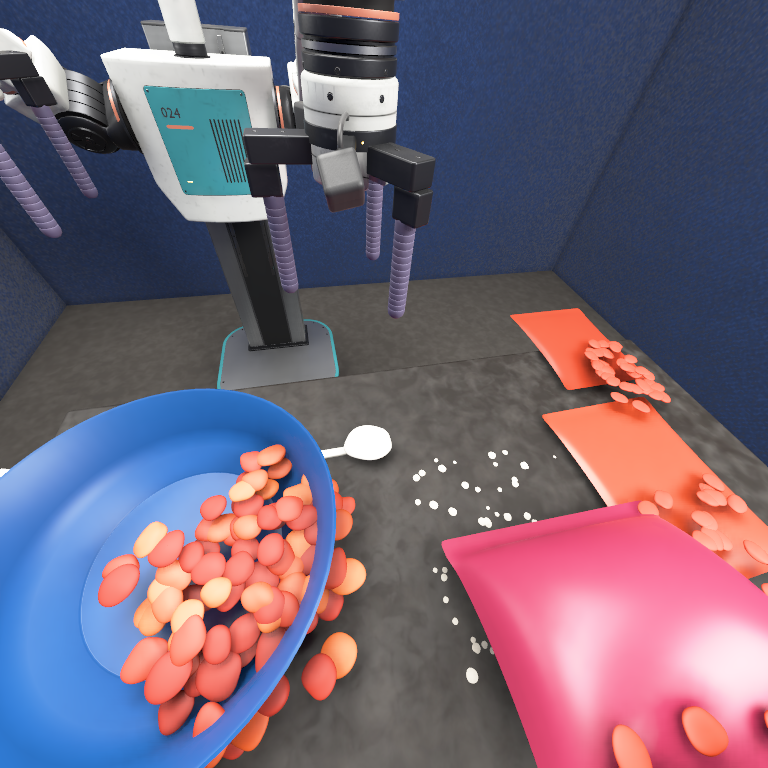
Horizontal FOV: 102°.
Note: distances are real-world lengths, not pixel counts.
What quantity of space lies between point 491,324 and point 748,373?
1214 millimetres

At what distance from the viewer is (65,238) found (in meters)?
1.651

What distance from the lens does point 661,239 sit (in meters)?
1.744

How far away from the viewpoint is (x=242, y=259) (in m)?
1.086

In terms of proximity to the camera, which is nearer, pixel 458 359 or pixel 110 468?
pixel 110 468

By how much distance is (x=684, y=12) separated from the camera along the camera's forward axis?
1.515m

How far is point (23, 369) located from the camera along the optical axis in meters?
1.572

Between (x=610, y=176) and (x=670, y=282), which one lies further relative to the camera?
(x=610, y=176)

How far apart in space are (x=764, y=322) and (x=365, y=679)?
2.096 m

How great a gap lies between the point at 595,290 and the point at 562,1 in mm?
1495

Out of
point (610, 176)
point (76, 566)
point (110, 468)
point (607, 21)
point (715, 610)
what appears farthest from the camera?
point (610, 176)

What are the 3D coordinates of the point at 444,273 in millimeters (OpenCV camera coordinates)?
(458, -836, 2348)

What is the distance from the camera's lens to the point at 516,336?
6.484 feet

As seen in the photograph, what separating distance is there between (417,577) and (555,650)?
20.0 cm

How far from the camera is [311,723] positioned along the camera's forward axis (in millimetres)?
361

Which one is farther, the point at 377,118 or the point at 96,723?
the point at 96,723

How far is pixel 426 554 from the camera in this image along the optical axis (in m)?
0.484

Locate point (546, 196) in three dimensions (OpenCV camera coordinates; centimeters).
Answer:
(108.5, -125.2, 207.1)

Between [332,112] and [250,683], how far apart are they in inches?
20.67

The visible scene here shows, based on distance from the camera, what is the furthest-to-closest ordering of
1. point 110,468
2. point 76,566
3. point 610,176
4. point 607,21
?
point 610,176, point 607,21, point 110,468, point 76,566

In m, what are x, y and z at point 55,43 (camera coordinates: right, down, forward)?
(-1.251, -1.296, 1.181)

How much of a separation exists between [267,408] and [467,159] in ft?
6.509

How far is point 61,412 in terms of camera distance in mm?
1425
